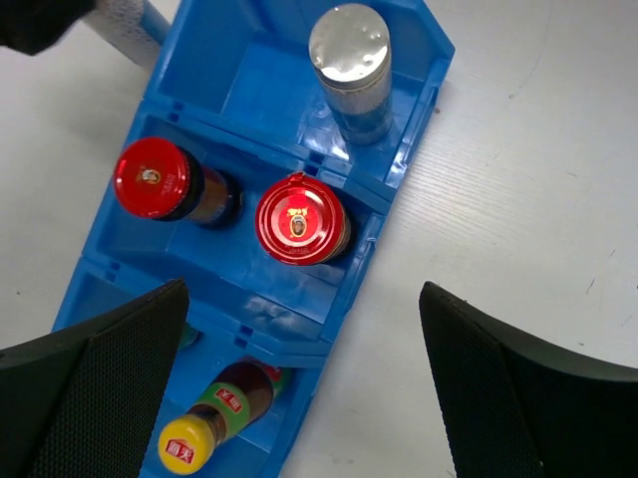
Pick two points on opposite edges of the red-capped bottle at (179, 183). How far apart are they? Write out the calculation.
Real size ≈ 5.7 cm
Endpoints: (159, 219), (194, 158)
Apparent size = √((194 − 159)² + (219 − 158)²) = 70 px
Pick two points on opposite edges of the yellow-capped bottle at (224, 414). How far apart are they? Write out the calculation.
Real size ≈ 3.8 cm
Endpoints: (203, 393), (240, 430)
Apparent size = √((240 − 203)² + (430 − 393)²) = 52 px
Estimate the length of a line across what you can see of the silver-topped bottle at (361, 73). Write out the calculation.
Real size ≈ 5.6 cm
Endpoints: (317, 73), (391, 73)
Apparent size = 391 − 317 = 74 px
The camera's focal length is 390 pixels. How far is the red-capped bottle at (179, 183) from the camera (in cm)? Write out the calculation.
Distance = focal length × real size ÷ apparent size = 390 × 5.7 ÷ 70 = 31.8 cm
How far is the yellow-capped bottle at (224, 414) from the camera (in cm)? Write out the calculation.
Distance = focal length × real size ÷ apparent size = 390 × 3.8 ÷ 52 = 28.5 cm
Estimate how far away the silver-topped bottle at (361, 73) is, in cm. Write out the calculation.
Distance = focal length × real size ÷ apparent size = 390 × 5.6 ÷ 74 = 29.5 cm
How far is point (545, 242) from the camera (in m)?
0.380
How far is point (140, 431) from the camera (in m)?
0.111
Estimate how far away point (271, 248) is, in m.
0.290
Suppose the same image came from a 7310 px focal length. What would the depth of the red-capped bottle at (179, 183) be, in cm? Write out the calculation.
Distance = focal length × real size ÷ apparent size = 7310 × 5.7 ÷ 70 = 595.2 cm
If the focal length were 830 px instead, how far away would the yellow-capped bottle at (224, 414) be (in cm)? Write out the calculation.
Distance = focal length × real size ÷ apparent size = 830 × 3.8 ÷ 52 = 60.7 cm
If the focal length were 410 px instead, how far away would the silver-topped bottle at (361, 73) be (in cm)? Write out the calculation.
Distance = focal length × real size ÷ apparent size = 410 × 5.6 ÷ 74 = 31.0 cm
